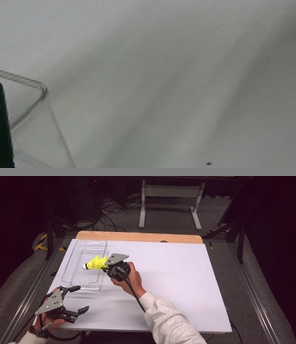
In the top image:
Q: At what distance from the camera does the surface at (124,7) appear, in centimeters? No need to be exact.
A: approx. 41 centimeters
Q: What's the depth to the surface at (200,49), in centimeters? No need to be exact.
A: approx. 32 centimeters
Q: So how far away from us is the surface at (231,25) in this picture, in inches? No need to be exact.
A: approx. 13 inches
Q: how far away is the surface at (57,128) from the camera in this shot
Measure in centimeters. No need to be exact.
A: approx. 17 centimeters
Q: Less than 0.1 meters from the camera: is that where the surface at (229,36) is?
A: nope
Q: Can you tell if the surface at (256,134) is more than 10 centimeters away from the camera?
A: yep
